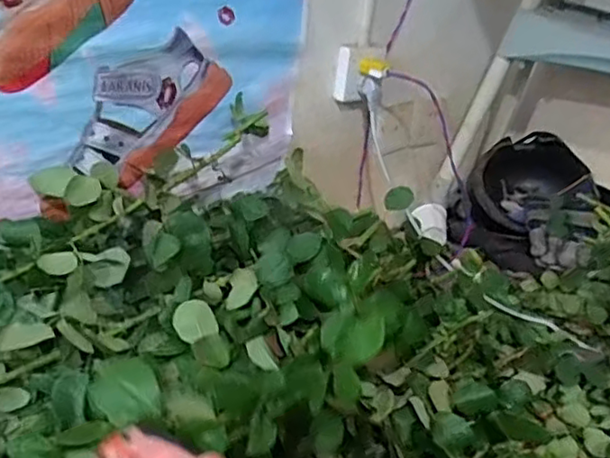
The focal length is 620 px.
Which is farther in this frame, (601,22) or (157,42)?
(601,22)

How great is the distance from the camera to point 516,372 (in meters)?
0.798

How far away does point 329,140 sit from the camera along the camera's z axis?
43.09 inches

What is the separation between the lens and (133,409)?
1.618 feet

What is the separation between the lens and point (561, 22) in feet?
3.704

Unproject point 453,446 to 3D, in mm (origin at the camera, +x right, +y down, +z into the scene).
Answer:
(158, 232, 659)

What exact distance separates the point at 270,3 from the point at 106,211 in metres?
0.381

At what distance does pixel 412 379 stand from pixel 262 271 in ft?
0.693

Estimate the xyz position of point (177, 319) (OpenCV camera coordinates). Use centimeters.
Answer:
(-12.9, 9.1, 62.4)

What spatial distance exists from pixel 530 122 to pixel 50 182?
112.4 cm

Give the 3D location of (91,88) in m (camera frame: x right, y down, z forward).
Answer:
(-0.261, -0.171, 0.757)

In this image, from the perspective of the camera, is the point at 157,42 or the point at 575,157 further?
the point at 575,157

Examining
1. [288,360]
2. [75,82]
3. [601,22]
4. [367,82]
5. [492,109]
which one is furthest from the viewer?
[492,109]

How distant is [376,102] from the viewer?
3.489ft

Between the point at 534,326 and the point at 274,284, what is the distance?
0.552 metres

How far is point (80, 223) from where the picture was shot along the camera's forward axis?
73.1cm

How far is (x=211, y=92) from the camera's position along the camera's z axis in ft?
2.870

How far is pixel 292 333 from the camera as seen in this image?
2.258ft

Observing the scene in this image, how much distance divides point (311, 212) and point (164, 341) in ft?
0.839

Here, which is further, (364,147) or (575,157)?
(575,157)

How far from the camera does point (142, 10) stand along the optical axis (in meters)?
0.757

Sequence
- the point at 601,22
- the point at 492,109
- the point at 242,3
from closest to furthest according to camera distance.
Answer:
the point at 242,3 < the point at 601,22 < the point at 492,109

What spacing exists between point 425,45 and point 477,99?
0.516ft
